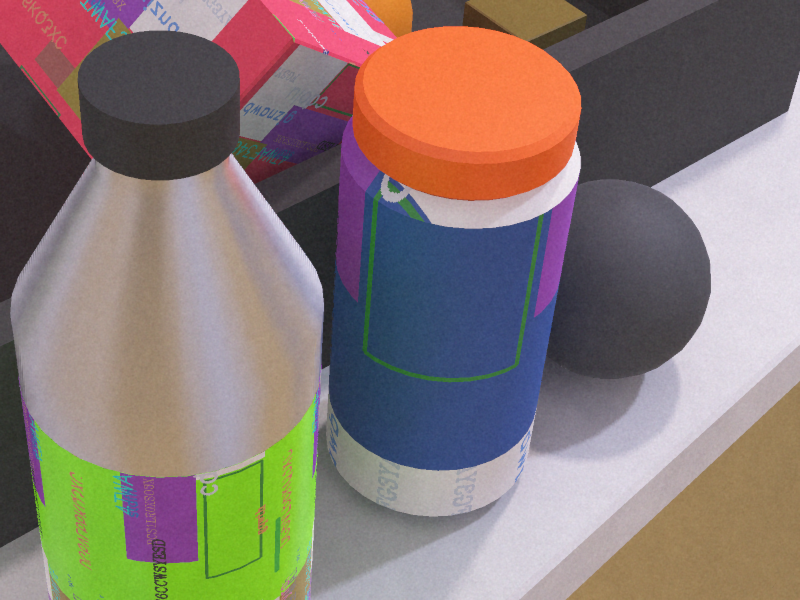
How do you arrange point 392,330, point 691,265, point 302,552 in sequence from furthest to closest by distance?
point 691,265 > point 392,330 > point 302,552

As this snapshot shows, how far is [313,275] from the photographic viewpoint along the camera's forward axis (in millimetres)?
343

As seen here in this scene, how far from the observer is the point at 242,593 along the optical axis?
14.35 inches

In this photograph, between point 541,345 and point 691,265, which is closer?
point 541,345

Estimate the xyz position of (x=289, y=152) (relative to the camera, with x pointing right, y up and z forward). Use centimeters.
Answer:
(-3.2, 4.3, 46.9)

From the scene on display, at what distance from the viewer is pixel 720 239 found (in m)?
0.572

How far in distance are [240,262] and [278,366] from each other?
0.024 meters

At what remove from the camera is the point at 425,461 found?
0.448 metres

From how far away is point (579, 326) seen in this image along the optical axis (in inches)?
18.93

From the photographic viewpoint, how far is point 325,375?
510 mm

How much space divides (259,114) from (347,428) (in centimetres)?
9.2

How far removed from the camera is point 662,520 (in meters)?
1.589

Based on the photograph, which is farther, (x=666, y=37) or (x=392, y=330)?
(x=666, y=37)

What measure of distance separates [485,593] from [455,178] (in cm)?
13.3

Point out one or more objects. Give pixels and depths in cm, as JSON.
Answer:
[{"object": "ball", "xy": [627, 282], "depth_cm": 47.4}]

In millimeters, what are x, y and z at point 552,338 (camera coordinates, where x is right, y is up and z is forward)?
(46, -12, 489)

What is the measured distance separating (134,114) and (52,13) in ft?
0.566

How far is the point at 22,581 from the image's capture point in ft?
1.461
